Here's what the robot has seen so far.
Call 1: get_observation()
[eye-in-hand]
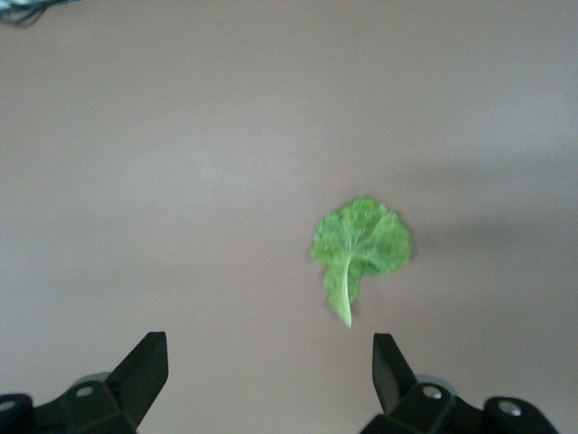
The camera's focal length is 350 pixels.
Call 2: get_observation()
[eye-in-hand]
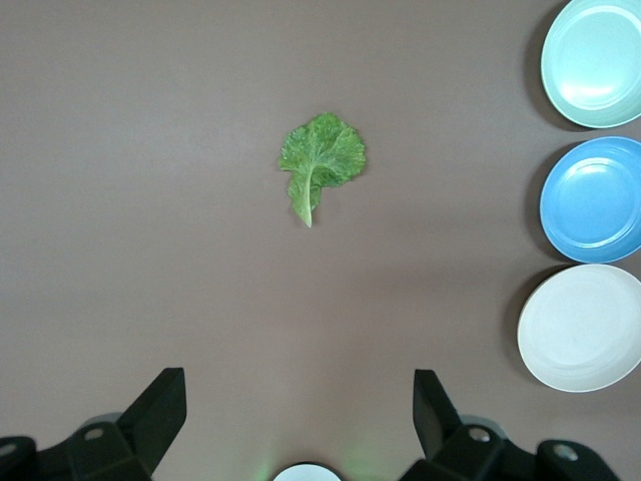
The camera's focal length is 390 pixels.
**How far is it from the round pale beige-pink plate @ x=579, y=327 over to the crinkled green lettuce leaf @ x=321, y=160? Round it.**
20 inches

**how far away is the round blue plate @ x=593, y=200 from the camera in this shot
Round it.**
24 inches

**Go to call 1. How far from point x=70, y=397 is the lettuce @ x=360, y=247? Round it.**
16 inches

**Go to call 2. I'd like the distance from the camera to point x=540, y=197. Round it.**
24 inches

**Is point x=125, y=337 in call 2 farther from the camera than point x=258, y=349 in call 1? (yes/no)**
yes

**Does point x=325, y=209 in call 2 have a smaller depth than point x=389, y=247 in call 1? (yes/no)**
no

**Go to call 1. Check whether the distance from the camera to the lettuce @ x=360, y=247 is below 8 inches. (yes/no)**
no

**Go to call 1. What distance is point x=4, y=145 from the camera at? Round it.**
21 inches

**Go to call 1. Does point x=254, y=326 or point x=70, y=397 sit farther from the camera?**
point x=254, y=326

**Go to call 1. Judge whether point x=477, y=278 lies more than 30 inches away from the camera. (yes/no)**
no

